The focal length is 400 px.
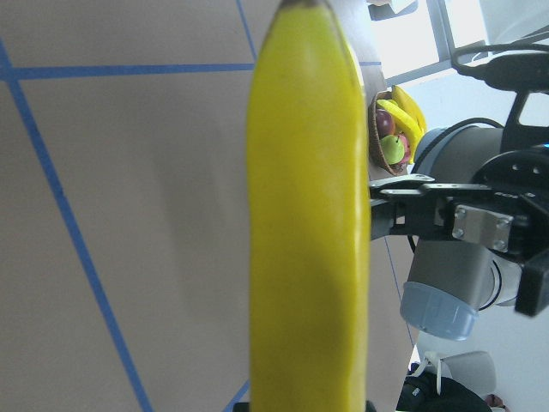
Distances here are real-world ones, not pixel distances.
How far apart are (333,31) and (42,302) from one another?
296 millimetres

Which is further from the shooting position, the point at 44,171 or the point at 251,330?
the point at 44,171

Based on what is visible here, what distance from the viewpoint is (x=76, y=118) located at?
0.34 meters

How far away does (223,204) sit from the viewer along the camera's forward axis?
0.49m

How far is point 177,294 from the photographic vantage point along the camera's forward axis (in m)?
0.41

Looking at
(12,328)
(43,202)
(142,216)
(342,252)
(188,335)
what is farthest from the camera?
(188,335)

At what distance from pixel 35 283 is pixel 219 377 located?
23.5 cm

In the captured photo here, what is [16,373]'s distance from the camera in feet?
0.93

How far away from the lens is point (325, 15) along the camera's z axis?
117 mm

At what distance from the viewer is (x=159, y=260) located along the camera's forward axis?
0.40 meters

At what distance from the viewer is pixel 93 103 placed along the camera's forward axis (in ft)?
1.17

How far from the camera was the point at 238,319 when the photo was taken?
489 millimetres

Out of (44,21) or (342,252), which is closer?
(342,252)

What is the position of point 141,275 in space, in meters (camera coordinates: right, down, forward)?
(-0.127, 0.064, 0.381)

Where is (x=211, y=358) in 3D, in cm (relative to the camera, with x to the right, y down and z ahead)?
(-7.0, 16.8, 44.5)

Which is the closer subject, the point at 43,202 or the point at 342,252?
the point at 342,252

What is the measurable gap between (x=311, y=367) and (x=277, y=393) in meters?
0.01

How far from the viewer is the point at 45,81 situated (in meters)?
0.32

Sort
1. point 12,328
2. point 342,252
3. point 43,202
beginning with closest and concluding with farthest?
point 342,252
point 12,328
point 43,202

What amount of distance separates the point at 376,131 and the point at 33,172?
778 millimetres

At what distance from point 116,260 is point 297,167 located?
29.3 cm

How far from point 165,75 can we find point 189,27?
8.4cm

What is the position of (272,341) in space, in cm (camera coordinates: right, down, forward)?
(-0.1, 4.1, 12.3)
